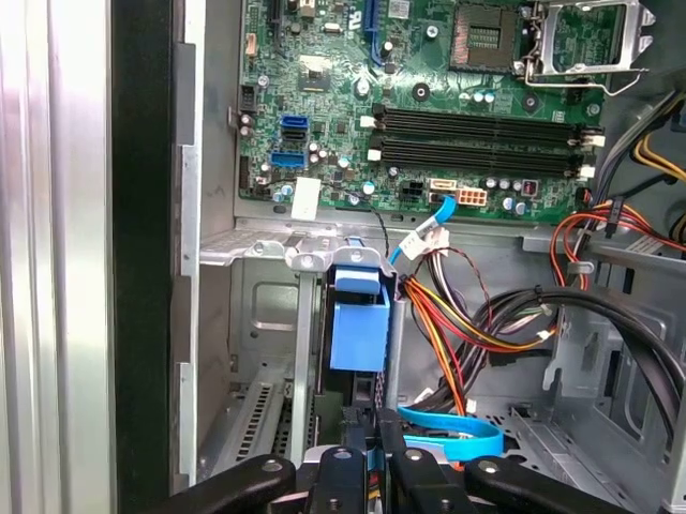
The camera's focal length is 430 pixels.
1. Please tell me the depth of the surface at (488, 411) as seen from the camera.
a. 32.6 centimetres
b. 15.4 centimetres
a.
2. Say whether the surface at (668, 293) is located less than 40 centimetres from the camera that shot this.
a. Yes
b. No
a.
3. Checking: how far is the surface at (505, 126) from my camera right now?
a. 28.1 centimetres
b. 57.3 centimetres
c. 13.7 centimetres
a.
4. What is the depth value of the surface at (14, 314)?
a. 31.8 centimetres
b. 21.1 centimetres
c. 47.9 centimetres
a.
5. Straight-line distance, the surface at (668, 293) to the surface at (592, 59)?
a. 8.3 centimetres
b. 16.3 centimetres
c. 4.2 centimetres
b.
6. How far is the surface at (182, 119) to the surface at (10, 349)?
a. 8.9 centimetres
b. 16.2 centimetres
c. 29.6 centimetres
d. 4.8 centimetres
c.
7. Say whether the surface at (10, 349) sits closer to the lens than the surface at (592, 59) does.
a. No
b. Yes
a.
